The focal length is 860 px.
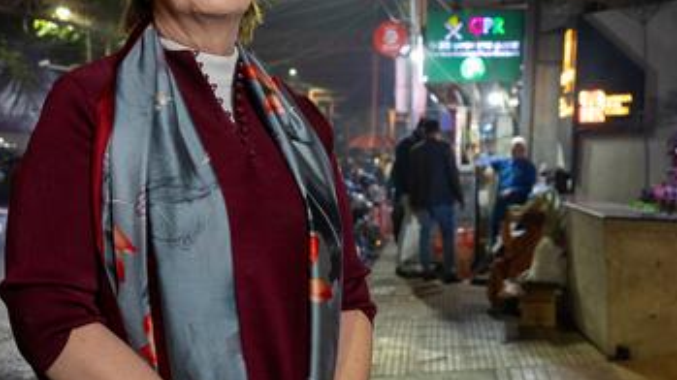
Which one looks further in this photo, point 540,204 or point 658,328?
point 540,204

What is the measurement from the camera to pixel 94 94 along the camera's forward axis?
138cm

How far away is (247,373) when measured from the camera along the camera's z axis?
1.38m

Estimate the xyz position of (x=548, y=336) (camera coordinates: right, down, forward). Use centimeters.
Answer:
(169, 119, 738)

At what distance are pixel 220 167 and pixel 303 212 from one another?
0.59 ft

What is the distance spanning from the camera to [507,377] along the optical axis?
6239 millimetres

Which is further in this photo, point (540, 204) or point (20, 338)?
point (540, 204)

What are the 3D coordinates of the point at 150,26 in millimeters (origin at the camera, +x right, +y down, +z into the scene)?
(-348, -303, 1553)

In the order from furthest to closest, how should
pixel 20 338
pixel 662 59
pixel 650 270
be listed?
pixel 662 59
pixel 650 270
pixel 20 338

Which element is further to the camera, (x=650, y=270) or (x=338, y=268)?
(x=650, y=270)

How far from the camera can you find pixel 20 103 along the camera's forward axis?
29.5 meters

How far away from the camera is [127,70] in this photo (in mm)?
1449

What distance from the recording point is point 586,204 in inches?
306

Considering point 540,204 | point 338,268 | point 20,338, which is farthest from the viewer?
point 540,204

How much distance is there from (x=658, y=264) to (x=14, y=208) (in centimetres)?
567

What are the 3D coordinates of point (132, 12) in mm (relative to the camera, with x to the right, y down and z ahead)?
(-410, -354, 1669)

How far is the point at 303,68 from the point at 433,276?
38.1 m

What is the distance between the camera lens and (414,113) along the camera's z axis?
24.2 m

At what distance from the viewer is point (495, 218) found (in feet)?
39.4

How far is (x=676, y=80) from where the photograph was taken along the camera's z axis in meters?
14.9

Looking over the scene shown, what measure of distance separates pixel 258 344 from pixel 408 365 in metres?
5.53

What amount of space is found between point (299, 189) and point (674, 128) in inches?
563

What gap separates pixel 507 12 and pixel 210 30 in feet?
57.9
